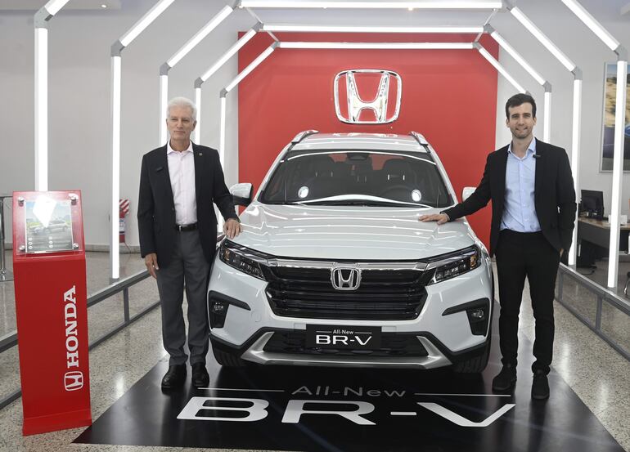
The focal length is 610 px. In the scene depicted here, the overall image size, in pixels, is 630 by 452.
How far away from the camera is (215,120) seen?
353 inches

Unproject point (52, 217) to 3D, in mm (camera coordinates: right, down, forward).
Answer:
(-1257, -39, 2930)

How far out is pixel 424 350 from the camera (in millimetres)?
2936

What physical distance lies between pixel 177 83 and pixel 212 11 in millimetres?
1154

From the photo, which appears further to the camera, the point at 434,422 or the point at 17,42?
the point at 17,42

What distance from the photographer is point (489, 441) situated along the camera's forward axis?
2801 mm

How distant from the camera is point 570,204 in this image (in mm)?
3203

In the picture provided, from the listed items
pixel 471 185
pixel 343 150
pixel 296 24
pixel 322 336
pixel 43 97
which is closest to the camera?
pixel 322 336

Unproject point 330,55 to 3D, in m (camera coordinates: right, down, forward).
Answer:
(0.23, -2.44, 8.72)

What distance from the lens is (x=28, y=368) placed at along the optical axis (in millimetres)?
2826

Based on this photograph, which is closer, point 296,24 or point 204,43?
point 296,24

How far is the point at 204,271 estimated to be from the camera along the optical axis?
3.40 meters

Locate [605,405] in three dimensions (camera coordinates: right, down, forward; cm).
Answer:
(157, 97, 330)

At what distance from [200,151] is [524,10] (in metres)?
6.82

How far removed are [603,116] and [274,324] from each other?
24.4ft

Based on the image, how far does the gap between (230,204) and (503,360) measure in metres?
1.79

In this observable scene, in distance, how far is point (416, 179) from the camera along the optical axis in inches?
161

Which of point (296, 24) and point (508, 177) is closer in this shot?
point (508, 177)

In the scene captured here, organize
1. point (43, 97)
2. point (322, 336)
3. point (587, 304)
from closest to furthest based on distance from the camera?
point (322, 336), point (43, 97), point (587, 304)

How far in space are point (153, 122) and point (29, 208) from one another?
6264 millimetres

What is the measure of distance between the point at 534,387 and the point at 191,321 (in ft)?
6.36

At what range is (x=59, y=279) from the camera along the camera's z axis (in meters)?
2.83

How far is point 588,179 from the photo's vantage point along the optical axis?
8.80 meters
